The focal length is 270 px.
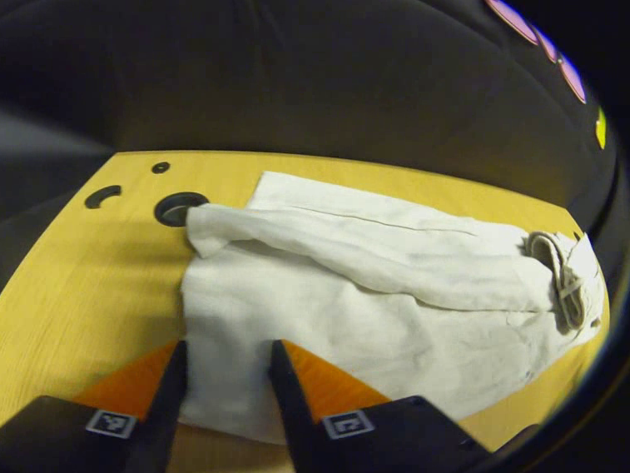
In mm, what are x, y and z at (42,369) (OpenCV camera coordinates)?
(-134, 85, 66)

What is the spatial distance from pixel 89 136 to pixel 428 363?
0.382 metres

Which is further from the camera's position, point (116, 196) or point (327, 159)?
point (327, 159)

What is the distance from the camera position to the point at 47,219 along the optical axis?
0.711ft

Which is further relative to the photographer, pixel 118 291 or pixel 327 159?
pixel 327 159

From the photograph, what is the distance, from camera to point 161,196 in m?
0.198

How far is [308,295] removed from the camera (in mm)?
152

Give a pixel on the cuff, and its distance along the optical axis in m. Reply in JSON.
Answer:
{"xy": [224, 381], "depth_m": 0.102}

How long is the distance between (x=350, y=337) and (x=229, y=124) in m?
0.239

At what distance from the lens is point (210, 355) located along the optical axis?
0.362 feet

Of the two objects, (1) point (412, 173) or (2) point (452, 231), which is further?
(1) point (412, 173)

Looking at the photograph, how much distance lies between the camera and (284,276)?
0.157 meters

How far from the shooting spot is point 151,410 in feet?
0.186

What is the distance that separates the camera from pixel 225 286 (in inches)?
5.62

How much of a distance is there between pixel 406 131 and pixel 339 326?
243 mm

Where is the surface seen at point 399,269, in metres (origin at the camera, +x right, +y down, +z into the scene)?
(0.055, 0.023, 0.165)

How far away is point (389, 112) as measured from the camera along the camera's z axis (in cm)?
24.3

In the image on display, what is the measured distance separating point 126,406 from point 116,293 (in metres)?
0.091
